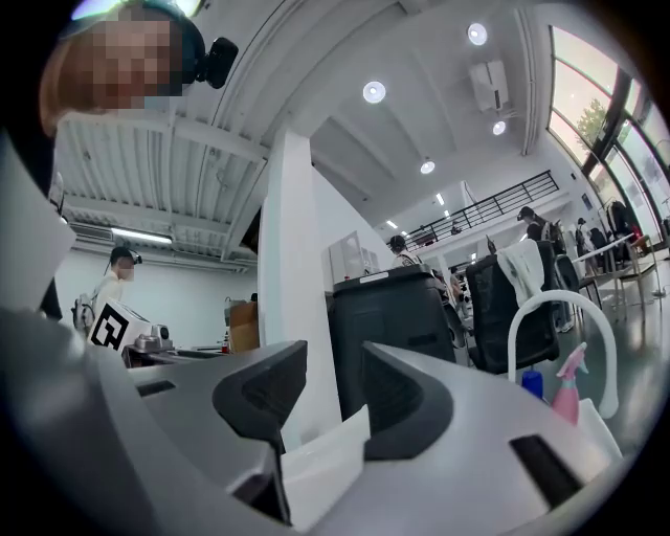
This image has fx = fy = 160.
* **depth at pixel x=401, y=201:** 5.84 meters
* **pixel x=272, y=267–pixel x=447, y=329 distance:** 0.84 meters
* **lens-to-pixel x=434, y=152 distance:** 4.12 meters
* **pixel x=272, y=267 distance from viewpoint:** 0.70 meters
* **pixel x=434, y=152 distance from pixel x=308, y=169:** 5.60 meters
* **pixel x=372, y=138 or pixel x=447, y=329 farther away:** Pixel x=372, y=138
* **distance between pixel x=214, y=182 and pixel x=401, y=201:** 6.14 meters
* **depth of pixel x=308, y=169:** 1.03 meters
